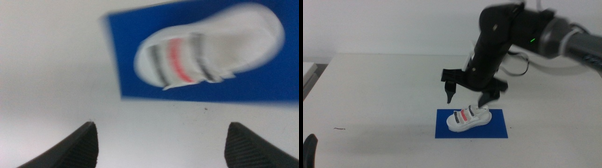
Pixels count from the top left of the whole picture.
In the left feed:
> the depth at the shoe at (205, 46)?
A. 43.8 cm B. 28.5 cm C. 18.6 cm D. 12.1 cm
C. 18.6 cm
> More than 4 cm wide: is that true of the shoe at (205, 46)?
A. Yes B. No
A. Yes
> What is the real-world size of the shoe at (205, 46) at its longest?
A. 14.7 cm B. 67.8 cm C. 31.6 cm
A. 14.7 cm
